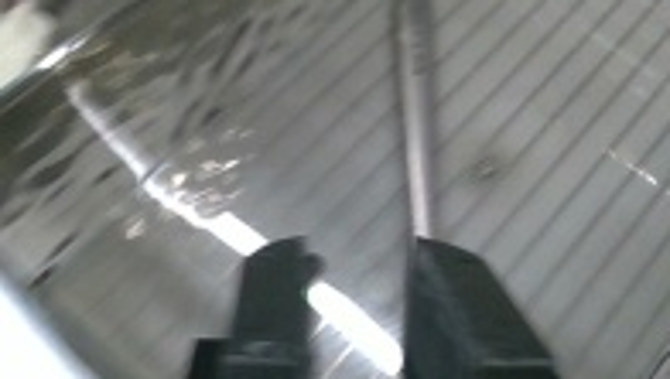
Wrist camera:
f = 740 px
| the spot at x=11, y=73 vs the metal utensil at pixel x=408, y=90 farther | The metal utensil at pixel x=408, y=90. |
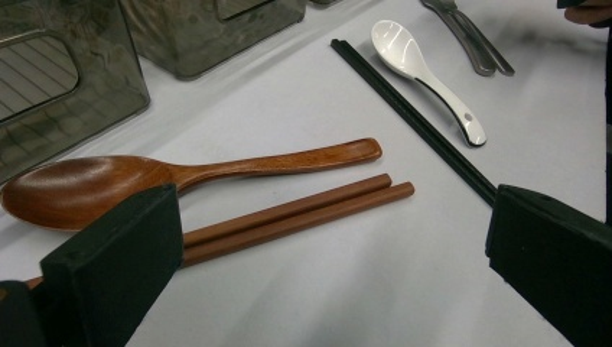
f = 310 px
| the spot at x=267, y=219 vs the black chopsticks at pixel x=412, y=114 farther | The black chopsticks at pixel x=412, y=114. |
